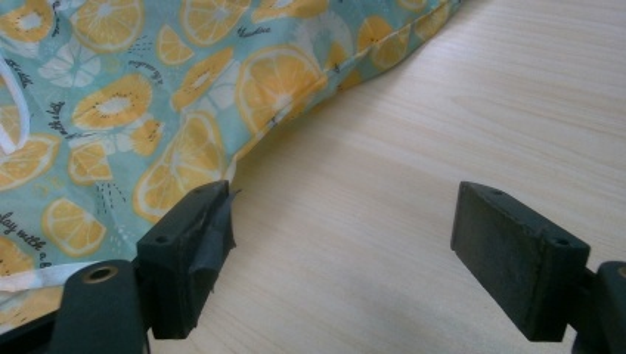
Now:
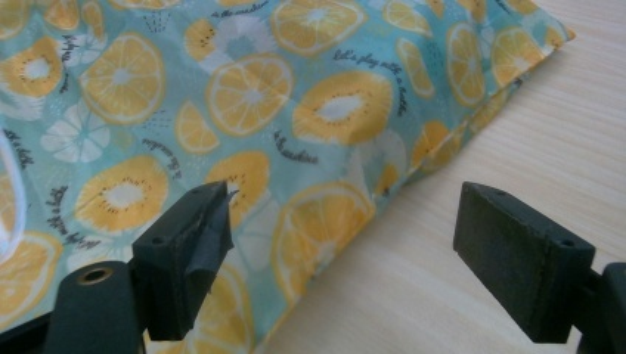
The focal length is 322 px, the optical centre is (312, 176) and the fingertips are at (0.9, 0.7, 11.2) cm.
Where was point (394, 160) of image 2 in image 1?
[340, 40]
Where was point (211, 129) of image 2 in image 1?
[187, 44]
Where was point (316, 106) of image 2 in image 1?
[270, 4]
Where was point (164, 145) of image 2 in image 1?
[147, 63]
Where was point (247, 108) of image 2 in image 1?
[216, 24]
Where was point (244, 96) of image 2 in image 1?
[213, 15]
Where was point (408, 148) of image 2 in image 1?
[352, 33]
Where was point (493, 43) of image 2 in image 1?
out of view
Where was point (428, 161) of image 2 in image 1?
[375, 51]
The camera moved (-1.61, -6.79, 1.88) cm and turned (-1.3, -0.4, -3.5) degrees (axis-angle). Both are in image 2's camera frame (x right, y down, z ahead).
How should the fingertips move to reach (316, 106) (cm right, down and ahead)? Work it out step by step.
Same point in image 1: (270, 4)
Lens distortion: small
With the camera's turn undone = (270, 4) rotated by (1.3, 0.4, 3.5) degrees = (283, -8)
Shift in y = -8 − 106 = -114 px
Pixels from centre = -8 − 176 = -184 px
Depth = (focal length × move down − pixels from centre × move ahead) / shift = (322 × (-6.79) − (-184) × 1.88) / (-114) = (-2186.38 − (-345.92)) / (-114) = -1840.46 / (-114) = 16.1 cm
Right of the camera = (x − centre x) × depth / focal length = (316 − 312) × 16.1 / 322 = 0.2 cm
Down from the camera = (y − centre y) × depth / focal length = (106 − 176) × 16.1 / 322 = -3.5 cm
From the fingertips = (right, down, depth) − fingertips = (0.2, -3.5, 16.1) − (0.9, 0.7, 11.2) = (-0.7, -4.2, 4.9) cm
Would closing now pinch that exact spot? no
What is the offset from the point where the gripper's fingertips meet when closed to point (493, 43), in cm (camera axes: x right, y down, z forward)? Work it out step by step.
Same point in image 1: out of view, so can't triangulate
Depth by eye ≈ 22.9 cm
Right of the camera ≈ 13.0 cm
Down from the camera ≈ -9.6 cm
From the fingertips = (right, down, depth) − fingertips = (13.0, -9.6, 22.9) − (0.9, 0.7, 11.2) = (12.1, -10.3, 11.7) cm
Would closing now pinch that exact spot? no
